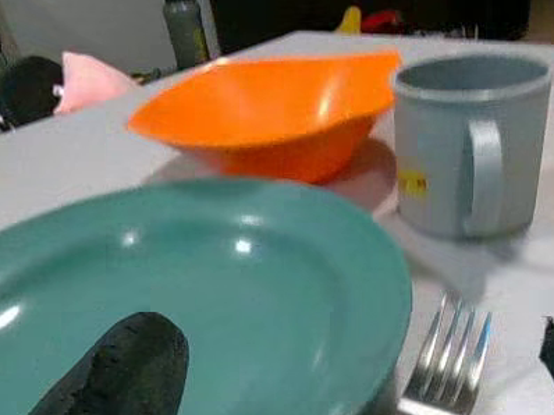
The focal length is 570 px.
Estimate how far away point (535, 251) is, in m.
0.278
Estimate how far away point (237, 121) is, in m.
0.421
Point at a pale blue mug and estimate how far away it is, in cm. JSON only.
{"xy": [469, 112], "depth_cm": 24.4}
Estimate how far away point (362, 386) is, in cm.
17.6
